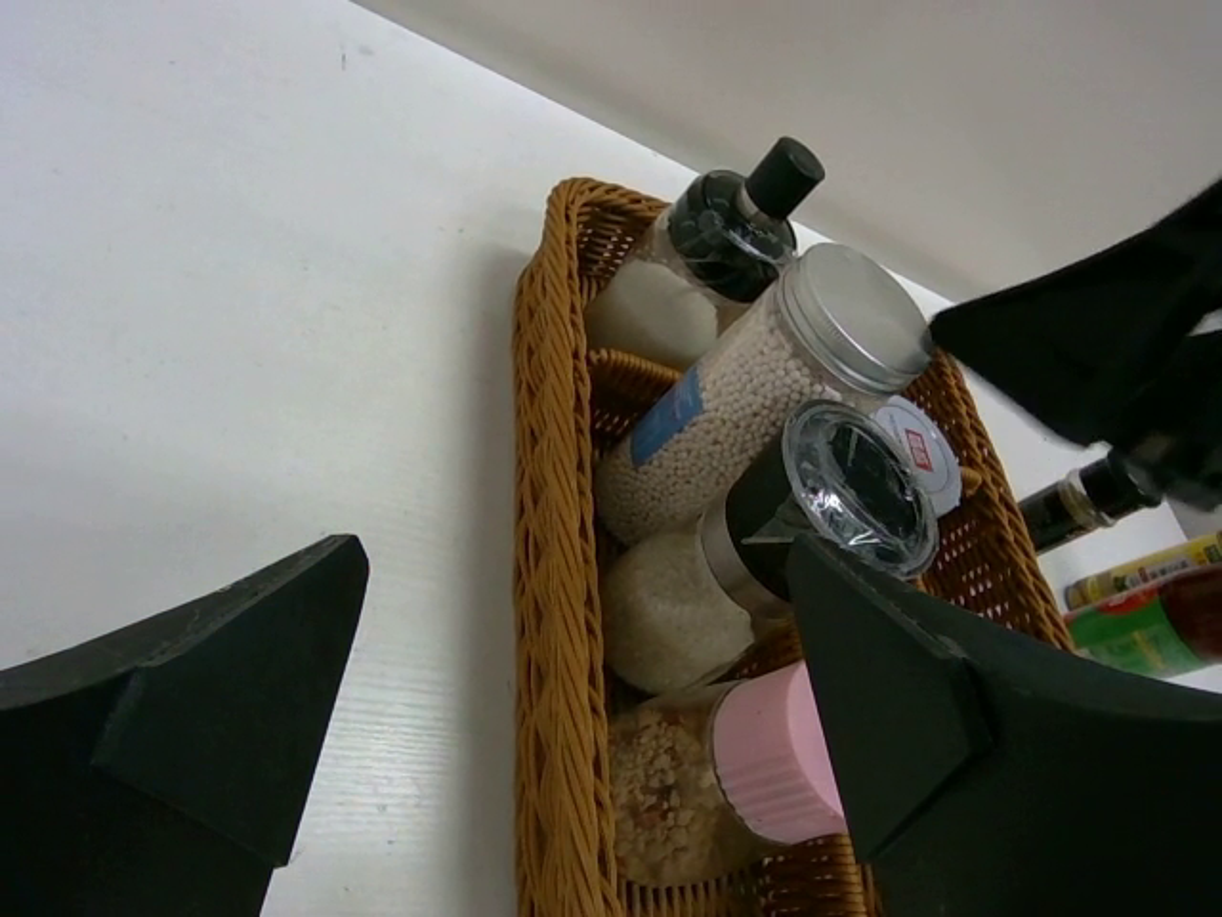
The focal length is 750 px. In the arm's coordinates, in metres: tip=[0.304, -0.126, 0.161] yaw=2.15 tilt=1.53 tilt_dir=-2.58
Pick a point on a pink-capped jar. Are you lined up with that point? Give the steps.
Pink-capped jar: at (722, 782)
Spot straight below the gripper: (366, 747)
Offset right in the image ≈ 0.084 m
Offset up in the image ≈ -0.019 m
Image right, in the arm's axes = (cos(yaw), sin(yaw)) = (cos(2.15), sin(2.15)) = (-0.547, 0.837)
Image up, in the arm's axes = (-sin(yaw), cos(yaw)) = (-0.837, -0.547)
Move = offset right * image right + offset up * image up = 0.084 * (-0.547, 0.837) + (-0.019) * (-0.837, -0.547) = (-0.030, 0.081) m
Goal = tip + move = (0.304, -0.126) + (-0.030, 0.081) = (0.274, -0.045) m
Length of the move = sqrt((-0.030)^2 + 0.081^2) = 0.086 m
Lined up (within 0.02 m)? 0.086 >= 0.02, so no
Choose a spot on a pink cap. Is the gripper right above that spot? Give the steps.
Pink cap: at (770, 749)
Spot straight below the gripper: (366, 747)
Offset right in the image ≈ 0.083 m
Offset up in the image ≈ -0.016 m
Image right, in the arm's axes = (cos(yaw), sin(yaw)) = (cos(2.15), sin(2.15)) = (-0.547, 0.837)
Image up, in the arm's axes = (-sin(yaw), cos(yaw)) = (-0.837, -0.547)
Move = offset right * image right + offset up * image up = 0.083 * (-0.547, 0.837) + (-0.016) * (-0.837, -0.547) = (-0.032, 0.078) m
Goal = tip + move = (0.304, -0.126) + (-0.032, 0.078) = (0.272, -0.048) m
Length of the move = sqrt((-0.032)^2 + 0.078^2) = 0.084 m
Lined up (within 0.02 m)? 0.084 >= 0.02, so no
